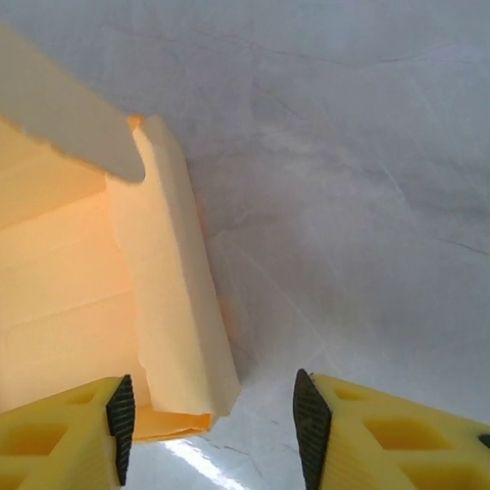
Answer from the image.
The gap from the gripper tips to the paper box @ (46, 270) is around 13.0 centimeters.
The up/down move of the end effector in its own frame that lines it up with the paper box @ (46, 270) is 2.3 centimeters down.
